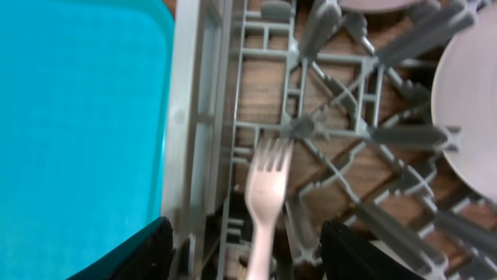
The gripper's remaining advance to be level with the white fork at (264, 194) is 42 mm.
